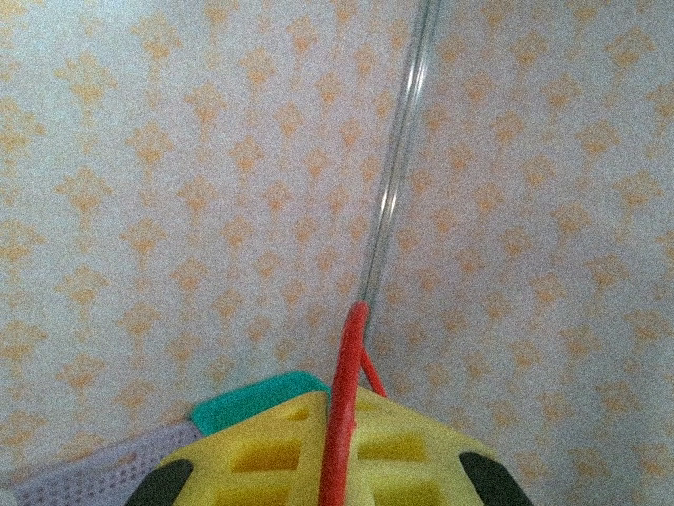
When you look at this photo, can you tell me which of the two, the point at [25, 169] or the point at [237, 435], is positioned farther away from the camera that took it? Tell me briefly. That's the point at [25, 169].
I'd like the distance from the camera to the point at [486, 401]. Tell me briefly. It's roughly 0.768 metres from the lens.
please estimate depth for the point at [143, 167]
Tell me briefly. Estimated at 0.520 metres.
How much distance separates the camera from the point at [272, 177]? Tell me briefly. 0.664 metres from the camera.
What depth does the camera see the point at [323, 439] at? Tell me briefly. Around 0.067 metres.
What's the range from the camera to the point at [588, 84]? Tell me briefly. Maybe 0.614 metres.
